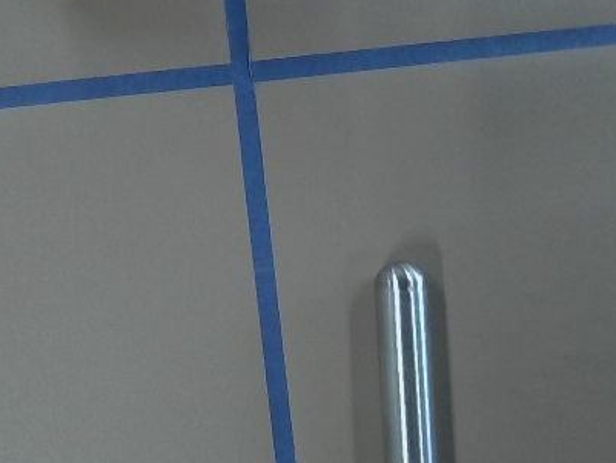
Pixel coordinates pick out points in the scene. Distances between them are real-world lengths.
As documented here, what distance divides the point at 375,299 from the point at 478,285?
5.0 centimetres

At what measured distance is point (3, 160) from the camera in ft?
1.096

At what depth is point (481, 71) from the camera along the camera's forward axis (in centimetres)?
34.8

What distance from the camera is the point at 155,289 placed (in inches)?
13.31

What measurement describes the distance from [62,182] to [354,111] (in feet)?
0.465

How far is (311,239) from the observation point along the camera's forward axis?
34.3 cm

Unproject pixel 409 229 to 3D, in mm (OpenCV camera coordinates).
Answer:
(48, -1, 346)

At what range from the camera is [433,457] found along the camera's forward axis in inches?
13.22

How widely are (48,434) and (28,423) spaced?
0.43 inches

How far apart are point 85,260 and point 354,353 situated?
5.36 inches

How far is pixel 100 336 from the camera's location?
1.104ft

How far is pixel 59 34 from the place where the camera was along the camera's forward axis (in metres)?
0.336

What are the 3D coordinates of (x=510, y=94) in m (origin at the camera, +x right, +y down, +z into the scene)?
(0.096, -0.064, 0.349)

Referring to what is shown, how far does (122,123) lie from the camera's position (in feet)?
1.107

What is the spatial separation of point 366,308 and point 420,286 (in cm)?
2.8

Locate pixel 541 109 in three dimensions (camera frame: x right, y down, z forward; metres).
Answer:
(0.111, -0.057, 0.350)

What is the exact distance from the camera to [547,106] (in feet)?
1.147

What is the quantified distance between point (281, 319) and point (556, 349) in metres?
0.135
